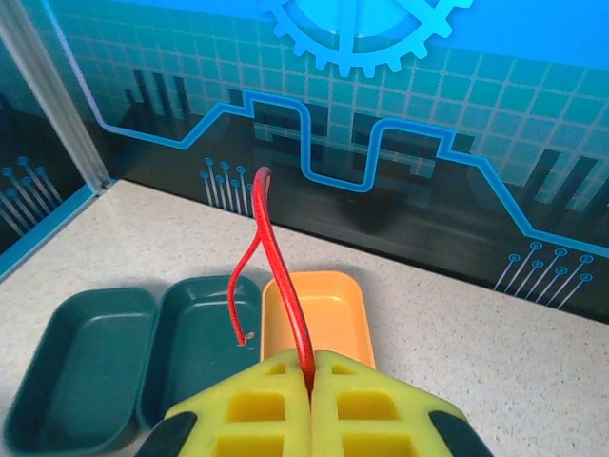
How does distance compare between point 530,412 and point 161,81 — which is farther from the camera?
point 161,81

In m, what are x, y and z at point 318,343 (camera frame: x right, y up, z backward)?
(0.020, -0.183, -0.615)

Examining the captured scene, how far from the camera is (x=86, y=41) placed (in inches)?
25.75

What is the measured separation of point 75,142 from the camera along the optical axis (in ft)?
2.718

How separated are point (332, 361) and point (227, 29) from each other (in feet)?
1.880

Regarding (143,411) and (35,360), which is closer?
(143,411)

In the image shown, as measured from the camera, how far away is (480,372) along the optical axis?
58.3 centimetres

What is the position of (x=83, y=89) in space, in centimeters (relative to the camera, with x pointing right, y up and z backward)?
(-44.7, 28.8, -74.0)

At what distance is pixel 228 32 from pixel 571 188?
1.755ft

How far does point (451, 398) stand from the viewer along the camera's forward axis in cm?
55.8

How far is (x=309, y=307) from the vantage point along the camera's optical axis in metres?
0.659

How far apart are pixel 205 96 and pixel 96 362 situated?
1.557 ft

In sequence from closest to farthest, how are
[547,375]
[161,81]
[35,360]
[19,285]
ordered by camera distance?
[35,360] → [547,375] → [161,81] → [19,285]

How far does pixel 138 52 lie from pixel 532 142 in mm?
629

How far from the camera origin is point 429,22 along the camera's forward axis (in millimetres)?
438

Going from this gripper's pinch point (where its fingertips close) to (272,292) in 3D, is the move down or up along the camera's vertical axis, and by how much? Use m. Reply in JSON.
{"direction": "down", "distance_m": 0.067}

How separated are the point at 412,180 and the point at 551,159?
190 mm

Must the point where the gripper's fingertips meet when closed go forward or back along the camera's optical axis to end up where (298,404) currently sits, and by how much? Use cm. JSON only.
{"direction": "back", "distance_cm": 2.7}

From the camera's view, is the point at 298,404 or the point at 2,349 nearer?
the point at 298,404

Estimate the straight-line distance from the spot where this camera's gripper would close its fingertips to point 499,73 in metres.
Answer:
0.481

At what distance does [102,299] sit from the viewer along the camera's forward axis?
625 millimetres

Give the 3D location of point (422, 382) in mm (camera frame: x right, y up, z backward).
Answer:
(182, -232, -575)

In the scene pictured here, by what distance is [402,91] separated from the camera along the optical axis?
50.9 cm

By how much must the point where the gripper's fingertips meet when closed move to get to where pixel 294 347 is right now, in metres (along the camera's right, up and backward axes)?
(-0.020, -0.153, -0.518)

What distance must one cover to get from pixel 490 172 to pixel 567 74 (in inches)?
6.06

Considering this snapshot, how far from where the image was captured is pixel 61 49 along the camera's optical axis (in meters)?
0.689

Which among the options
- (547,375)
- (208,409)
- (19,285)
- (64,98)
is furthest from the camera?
(64,98)
